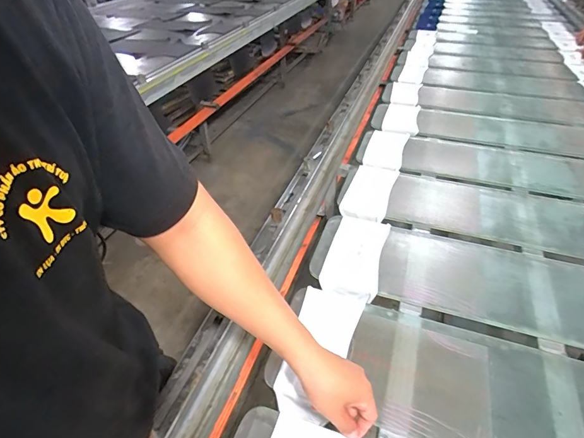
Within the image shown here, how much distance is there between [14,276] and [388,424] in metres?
0.497

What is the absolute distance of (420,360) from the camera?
584 mm

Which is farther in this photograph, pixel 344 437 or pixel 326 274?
pixel 326 274

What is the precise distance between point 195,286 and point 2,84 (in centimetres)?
26.9

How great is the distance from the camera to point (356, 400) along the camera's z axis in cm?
46.1

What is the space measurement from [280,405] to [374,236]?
15.76 inches

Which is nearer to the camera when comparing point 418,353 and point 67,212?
point 67,212

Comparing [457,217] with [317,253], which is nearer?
[317,253]

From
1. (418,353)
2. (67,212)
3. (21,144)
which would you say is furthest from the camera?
(418,353)

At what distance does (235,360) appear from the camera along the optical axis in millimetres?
588

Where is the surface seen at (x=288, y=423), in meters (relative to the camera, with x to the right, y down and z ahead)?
(-0.005, 0.295, 0.525)

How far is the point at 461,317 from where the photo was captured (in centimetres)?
64.6

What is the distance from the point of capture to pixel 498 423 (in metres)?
0.515

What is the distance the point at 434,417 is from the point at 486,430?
71 millimetres

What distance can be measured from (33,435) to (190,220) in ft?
0.685

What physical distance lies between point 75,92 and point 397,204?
0.764 metres

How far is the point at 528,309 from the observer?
657 millimetres

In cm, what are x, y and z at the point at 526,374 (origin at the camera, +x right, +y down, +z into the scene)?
(36.6, 24.2, 56.9)

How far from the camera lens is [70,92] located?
222mm

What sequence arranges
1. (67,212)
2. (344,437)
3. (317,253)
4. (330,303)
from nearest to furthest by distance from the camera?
(67,212) → (344,437) → (330,303) → (317,253)

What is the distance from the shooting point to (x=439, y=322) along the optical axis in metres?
0.637

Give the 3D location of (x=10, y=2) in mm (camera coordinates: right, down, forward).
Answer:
(-149, -114, 190)

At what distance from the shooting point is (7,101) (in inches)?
7.53
